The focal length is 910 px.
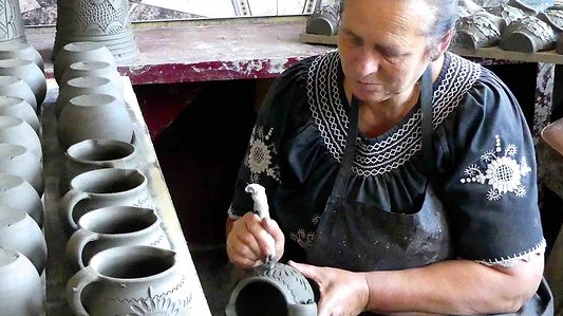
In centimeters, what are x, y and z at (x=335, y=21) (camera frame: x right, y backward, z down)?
(18, -312, -46)

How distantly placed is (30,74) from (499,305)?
1.19m

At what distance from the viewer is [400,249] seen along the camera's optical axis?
5.87 feet

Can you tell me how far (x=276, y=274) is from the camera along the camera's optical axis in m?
1.59

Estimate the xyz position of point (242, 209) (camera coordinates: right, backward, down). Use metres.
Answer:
(-0.08, -1.94, 0.11)

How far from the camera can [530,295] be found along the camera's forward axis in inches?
71.3

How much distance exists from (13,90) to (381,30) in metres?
0.84

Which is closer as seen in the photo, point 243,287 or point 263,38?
point 243,287

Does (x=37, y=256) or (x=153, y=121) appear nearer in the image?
(x=37, y=256)

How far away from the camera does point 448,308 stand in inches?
68.8

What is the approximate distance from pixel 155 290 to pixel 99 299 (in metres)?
0.08

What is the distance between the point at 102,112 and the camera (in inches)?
70.9

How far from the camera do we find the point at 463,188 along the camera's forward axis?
171 centimetres

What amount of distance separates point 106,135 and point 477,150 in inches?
27.8

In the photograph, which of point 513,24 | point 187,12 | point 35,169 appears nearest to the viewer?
point 35,169

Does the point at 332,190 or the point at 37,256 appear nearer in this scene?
the point at 37,256

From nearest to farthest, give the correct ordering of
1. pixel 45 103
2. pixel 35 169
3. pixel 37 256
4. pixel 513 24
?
pixel 37 256
pixel 35 169
pixel 45 103
pixel 513 24

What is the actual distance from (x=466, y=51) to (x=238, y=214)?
4.19ft

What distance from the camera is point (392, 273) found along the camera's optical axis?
1.74 m

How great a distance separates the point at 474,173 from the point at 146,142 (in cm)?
71

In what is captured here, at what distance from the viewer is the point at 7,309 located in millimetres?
1180

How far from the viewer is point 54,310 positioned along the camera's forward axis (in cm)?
134

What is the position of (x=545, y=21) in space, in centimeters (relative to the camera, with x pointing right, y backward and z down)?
(82, -297, -42)
